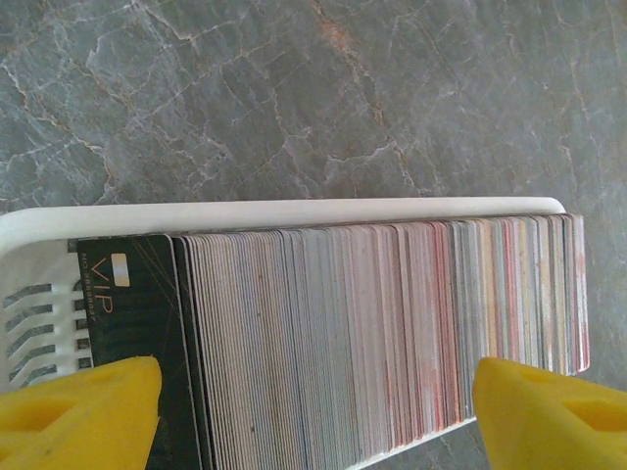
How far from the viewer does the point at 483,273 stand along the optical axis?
0.163 metres

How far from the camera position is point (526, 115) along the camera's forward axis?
0.869ft

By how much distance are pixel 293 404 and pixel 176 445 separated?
35 millimetres

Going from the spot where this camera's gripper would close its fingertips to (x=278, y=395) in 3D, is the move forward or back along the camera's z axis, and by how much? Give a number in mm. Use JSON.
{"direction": "forward", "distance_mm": 25}

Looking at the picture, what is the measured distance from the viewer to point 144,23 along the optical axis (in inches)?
5.90

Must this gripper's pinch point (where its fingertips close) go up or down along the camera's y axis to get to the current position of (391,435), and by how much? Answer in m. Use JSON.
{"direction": "down", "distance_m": 0.040}

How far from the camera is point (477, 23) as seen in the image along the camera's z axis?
0.786 feet

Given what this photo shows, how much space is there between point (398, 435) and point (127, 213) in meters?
0.122

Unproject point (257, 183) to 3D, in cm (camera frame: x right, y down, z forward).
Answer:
(-2.7, -2.2, 17.3)

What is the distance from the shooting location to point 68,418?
64 millimetres

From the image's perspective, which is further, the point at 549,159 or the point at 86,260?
the point at 549,159

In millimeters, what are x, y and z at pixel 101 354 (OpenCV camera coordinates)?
(-63, 36, 111)

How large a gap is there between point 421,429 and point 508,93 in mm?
219

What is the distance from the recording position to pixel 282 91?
17.8 cm

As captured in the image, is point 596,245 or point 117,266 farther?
point 596,245

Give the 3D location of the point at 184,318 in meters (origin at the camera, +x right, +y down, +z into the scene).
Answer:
(-0.037, 0.024, 0.107)

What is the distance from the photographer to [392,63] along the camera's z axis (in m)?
0.208

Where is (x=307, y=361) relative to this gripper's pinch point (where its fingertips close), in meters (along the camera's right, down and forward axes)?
(-0.004, 0.006, 0.029)

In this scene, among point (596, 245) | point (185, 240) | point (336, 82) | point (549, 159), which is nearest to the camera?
point (185, 240)

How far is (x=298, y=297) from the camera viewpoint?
0.121 metres

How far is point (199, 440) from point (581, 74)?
356 millimetres

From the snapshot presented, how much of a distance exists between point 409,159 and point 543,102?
13.6 centimetres

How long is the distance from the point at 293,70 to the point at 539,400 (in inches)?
6.41

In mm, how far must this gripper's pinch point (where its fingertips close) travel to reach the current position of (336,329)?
35

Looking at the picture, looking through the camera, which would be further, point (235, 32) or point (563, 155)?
point (563, 155)

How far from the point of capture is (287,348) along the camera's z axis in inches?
4.71

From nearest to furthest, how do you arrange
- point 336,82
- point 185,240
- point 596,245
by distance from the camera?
point 185,240 < point 336,82 < point 596,245
